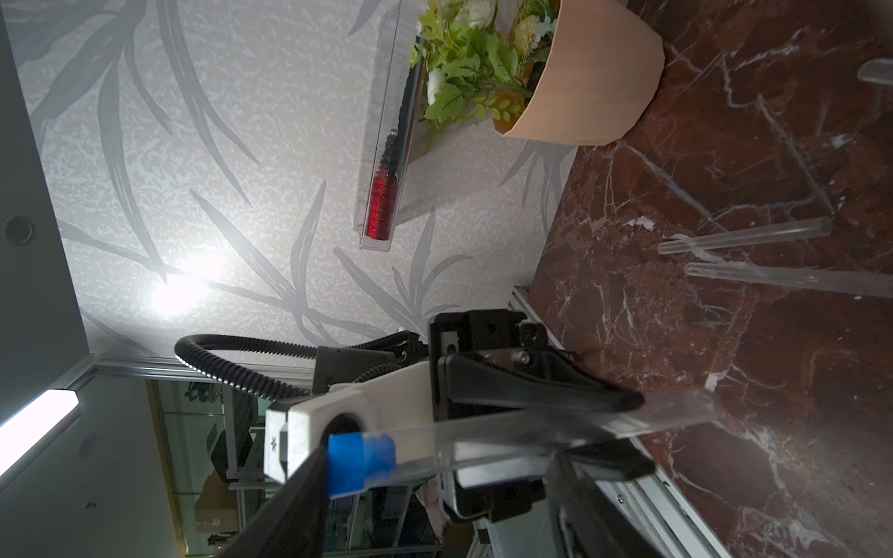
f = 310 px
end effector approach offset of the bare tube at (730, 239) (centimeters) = 25.6
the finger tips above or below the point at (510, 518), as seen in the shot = above
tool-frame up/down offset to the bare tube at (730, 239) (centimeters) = 2.3 down
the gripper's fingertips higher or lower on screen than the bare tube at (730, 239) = lower
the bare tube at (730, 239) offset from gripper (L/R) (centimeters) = 30.9 right
